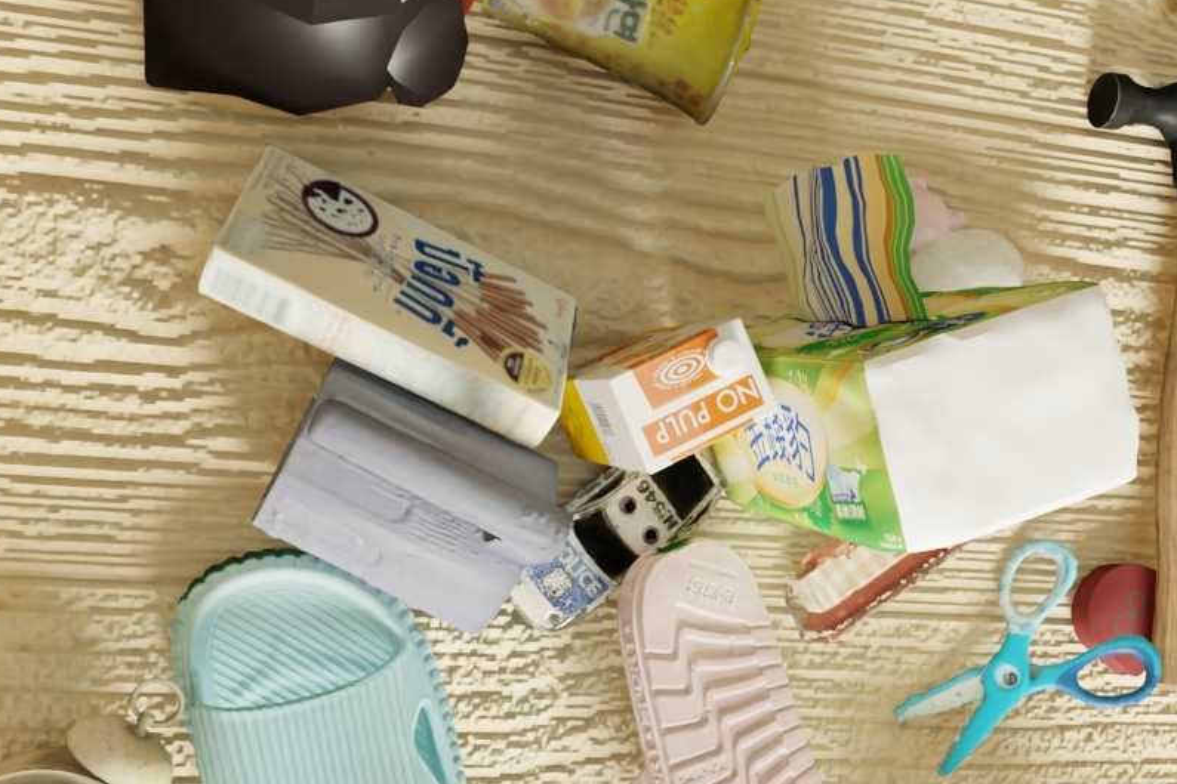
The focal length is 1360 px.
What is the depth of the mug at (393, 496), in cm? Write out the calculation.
Edges: (296, 431), (552, 559)
Physical size: about 11.6 cm
Apparent size = sqrt((552 - 296)^2 + (559 - 431)^2) = 286 px
Distance from the camera = focal length * physical size / apparent size = 1360 * 11.6 / 286 = 55.2 cm
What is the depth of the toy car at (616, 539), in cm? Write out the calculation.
Edges: (515, 605), (708, 450)
Physical size: about 11.3 cm
Apparent size = sqrt((708 - 515)^2 + (605 - 450)^2) = 248 px
Distance from the camera = focal length * physical size / apparent size = 1360 * 11.3 / 248 = 62.0 cm
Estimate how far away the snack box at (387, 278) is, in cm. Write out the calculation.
Edges: (227, 218), (564, 385)
Physical size: about 15.7 cm
Apparent size = sqrt((564 - 227)^2 + (385 - 218)^2) = 376 px
Distance from the camera = focal length * physical size / apparent size = 1360 * 15.7 / 376 = 56.8 cm
